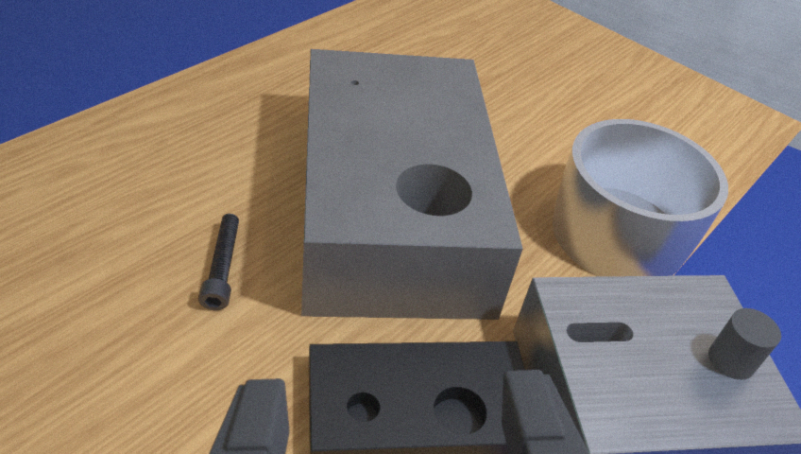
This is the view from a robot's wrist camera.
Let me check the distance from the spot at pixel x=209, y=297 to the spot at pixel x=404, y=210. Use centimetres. 11 cm.
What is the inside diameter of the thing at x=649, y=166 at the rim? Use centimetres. 8 cm.
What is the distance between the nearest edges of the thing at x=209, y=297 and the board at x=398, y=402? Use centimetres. 5 cm.
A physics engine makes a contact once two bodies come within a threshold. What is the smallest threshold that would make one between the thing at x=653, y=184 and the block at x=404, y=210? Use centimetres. 4 cm.
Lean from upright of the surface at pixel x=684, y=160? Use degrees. 1 deg.
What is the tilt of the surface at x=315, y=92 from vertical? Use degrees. 90 deg.
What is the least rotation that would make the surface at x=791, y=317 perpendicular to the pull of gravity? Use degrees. 0 deg.
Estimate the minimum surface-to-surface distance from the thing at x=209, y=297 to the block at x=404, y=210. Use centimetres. 4 cm.
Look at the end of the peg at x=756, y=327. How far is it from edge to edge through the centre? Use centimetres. 2 cm.
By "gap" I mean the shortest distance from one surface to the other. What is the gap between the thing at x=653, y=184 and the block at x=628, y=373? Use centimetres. 3 cm.
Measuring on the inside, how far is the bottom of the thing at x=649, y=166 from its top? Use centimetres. 5 cm.
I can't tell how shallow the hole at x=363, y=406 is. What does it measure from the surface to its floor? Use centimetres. 1 cm.
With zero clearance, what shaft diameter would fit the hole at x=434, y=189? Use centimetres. 4 cm.
